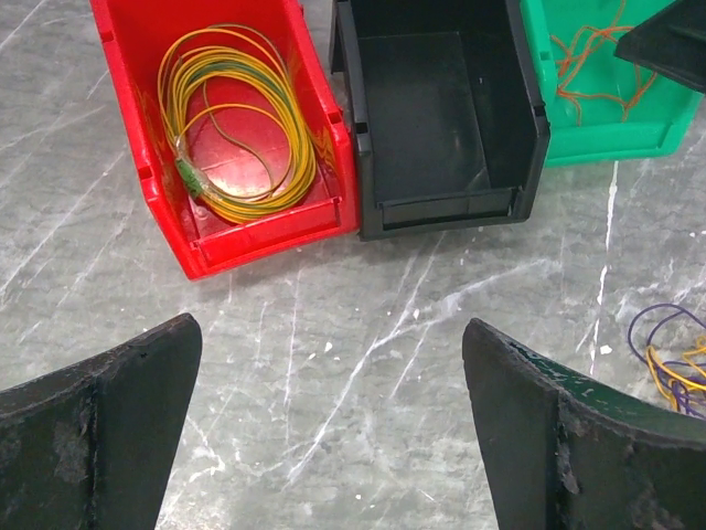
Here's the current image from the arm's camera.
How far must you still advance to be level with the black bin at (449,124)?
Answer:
24 cm more.
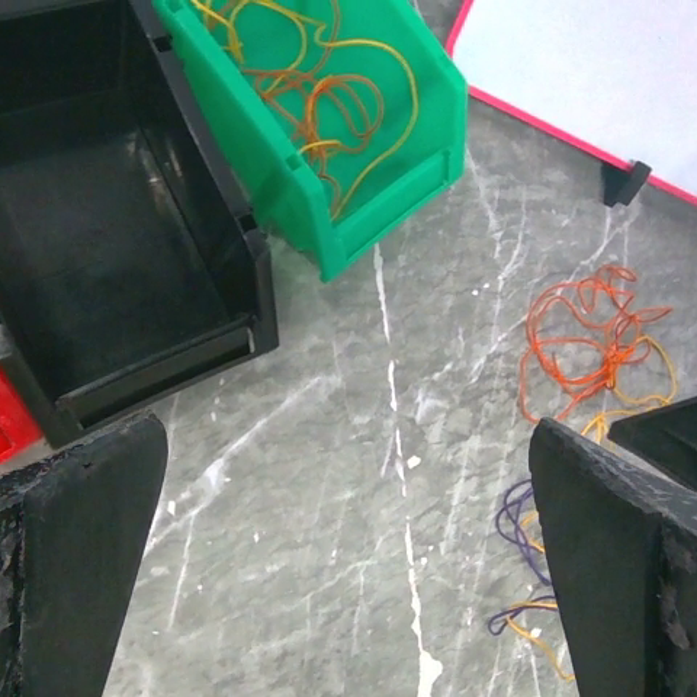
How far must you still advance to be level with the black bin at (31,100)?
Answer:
22 cm more.
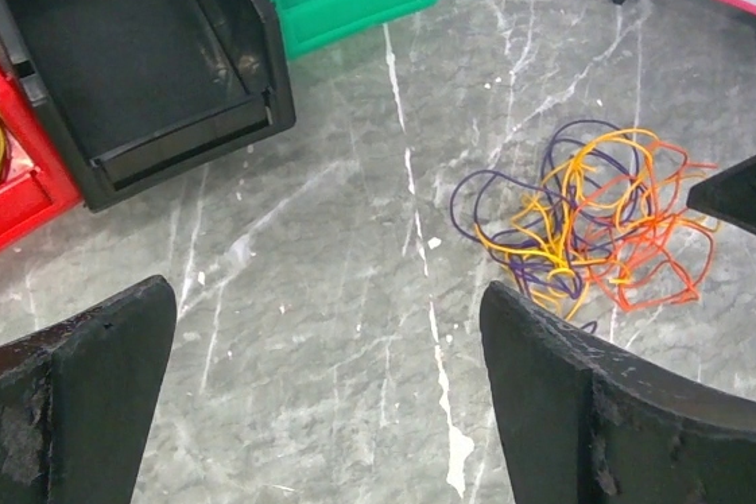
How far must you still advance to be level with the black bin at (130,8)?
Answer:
23 cm more.
